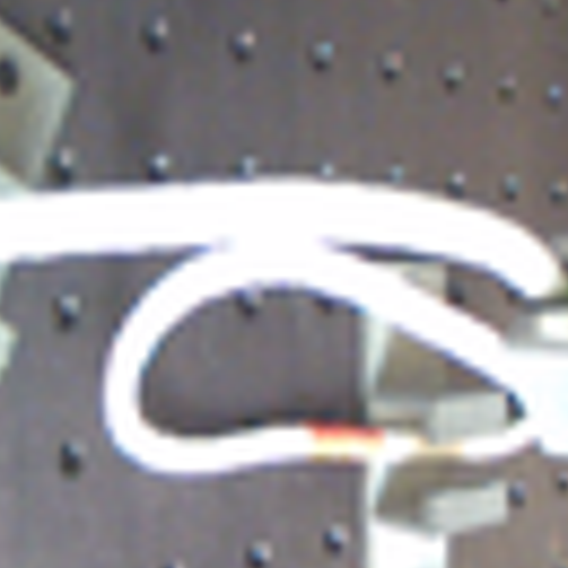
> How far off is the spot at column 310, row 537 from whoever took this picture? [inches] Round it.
Its depth is about 9 in.
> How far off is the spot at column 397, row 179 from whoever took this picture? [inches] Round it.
Its depth is about 10 in.
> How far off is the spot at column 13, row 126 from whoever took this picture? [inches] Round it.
Its depth is about 8 in.
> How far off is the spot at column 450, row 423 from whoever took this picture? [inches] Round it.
Its depth is about 9 in.
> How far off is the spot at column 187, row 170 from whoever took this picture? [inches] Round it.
Its depth is about 9 in.
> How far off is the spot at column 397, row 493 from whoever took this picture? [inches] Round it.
Its depth is about 10 in.
